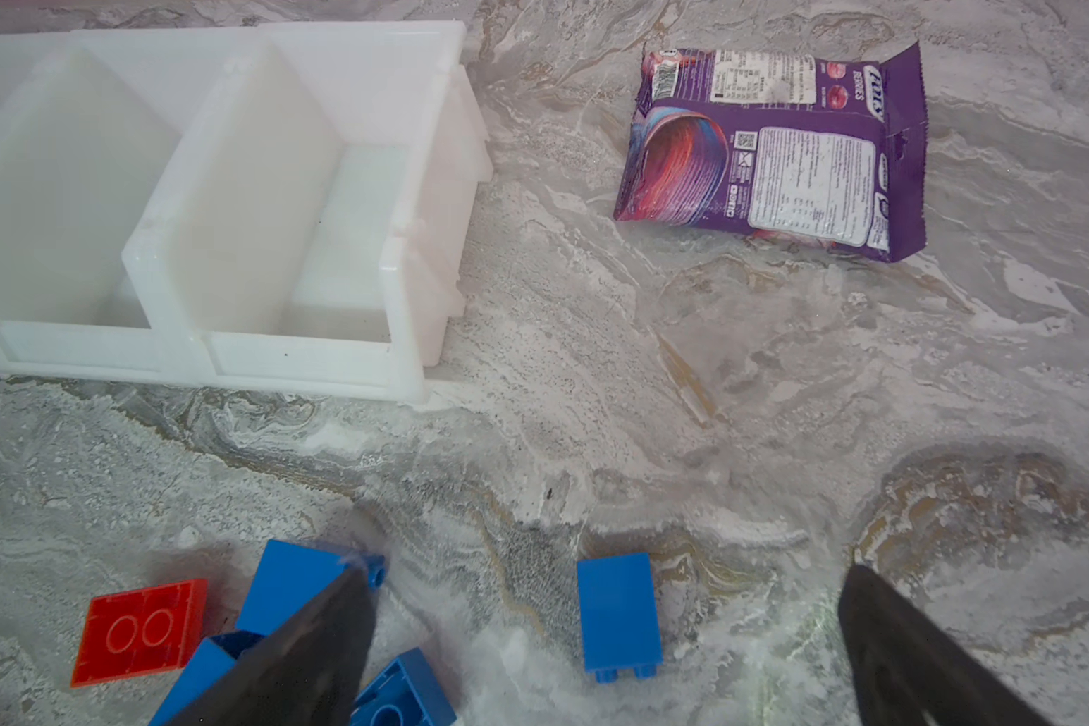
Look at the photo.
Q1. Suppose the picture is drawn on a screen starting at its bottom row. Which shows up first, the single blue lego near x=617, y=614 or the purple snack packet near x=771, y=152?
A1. the single blue lego

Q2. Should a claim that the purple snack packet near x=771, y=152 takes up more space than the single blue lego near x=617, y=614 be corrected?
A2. no

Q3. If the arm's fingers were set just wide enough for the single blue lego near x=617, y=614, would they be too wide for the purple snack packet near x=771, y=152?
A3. no

